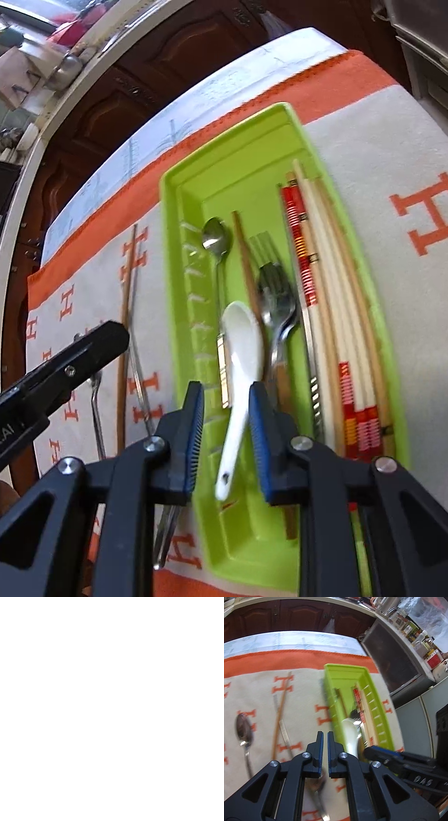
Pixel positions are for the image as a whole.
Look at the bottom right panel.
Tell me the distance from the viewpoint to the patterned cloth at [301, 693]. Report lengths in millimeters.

209 mm

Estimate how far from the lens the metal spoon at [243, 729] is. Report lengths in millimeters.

127 mm

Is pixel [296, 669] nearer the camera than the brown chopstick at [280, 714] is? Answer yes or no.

no

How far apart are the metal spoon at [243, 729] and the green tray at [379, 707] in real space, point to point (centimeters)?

27.5 cm

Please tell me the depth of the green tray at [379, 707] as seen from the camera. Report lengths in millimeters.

224 mm

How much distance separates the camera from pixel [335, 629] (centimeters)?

65.2 cm

